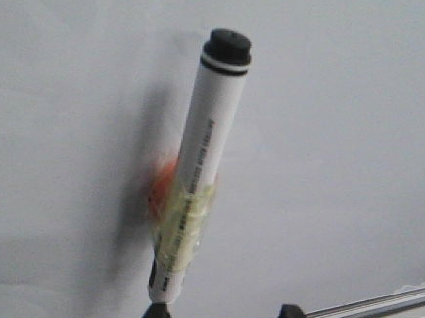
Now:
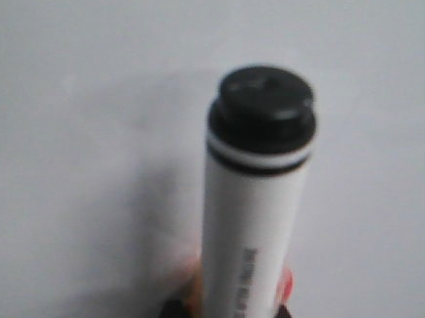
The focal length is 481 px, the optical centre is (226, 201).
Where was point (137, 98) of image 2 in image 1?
[193, 39]
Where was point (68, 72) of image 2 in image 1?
[170, 17]
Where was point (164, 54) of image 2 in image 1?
[211, 19]
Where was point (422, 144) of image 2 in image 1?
[320, 113]
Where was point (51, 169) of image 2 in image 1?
[142, 69]
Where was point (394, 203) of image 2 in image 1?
[302, 154]
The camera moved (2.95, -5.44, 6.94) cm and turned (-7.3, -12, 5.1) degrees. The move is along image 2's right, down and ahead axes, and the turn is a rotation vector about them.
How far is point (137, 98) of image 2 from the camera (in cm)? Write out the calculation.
Same point in image 1: (193, 39)
Lens distortion: small
Corrected for the turn = (193, 39) rotated by (7.3, 12, -5.1) degrees = (277, -34)
Disparity in x = 277 − 137 = 140 px
Pixels from centre = 277 − 226 = 51 px
Depth = (focal length × move right − pixels from centre × move ahead) / disparity = (481 × 2.95 − 51 × 6.94) / 140 = (1418.95 − 353.94) / 140 = 1065.01 / 140 = 7.6 cm
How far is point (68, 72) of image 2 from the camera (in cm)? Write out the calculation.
Same point in image 1: (170, 17)
Lens distortion: small
Corrected for the turn = (170, 17) rotated by (7.3, 12, -5.1) degrees = (251, -54)
Disparity in x = 251 − 68 = 183 px
Pixels from centre = 251 − 226 = 25 px
Depth = (focal length × move right − pixels from centre × move ahead) / disparity = (481 × 2.95 − 25 × 6.94) / 183 = (1418.95 − 173.5) / 183 = 1245.45 / 183 = 6.8 cm
